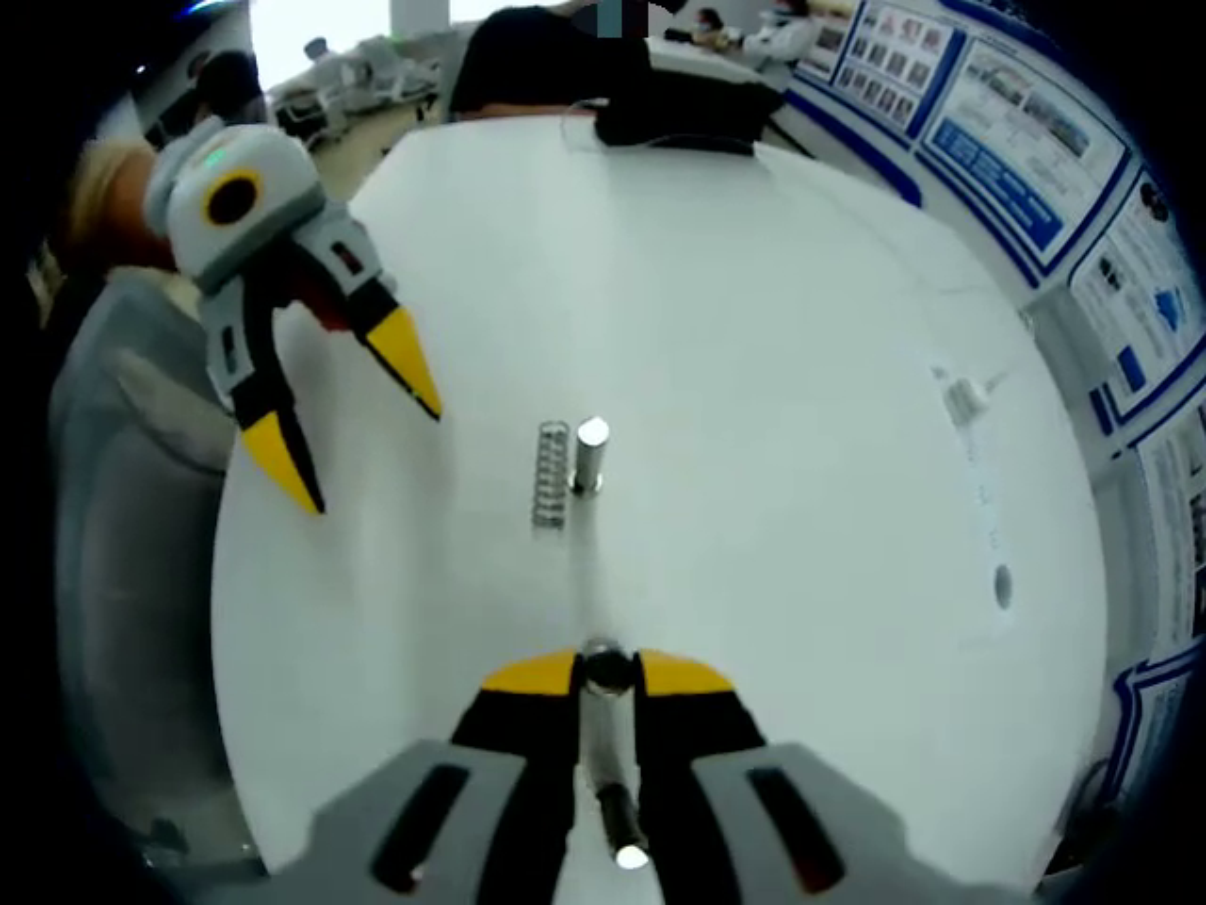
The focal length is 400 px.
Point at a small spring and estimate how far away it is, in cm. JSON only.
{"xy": [551, 491], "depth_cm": 19.1}
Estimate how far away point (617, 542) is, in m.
0.190
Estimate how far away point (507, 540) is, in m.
0.184
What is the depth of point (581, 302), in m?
0.249
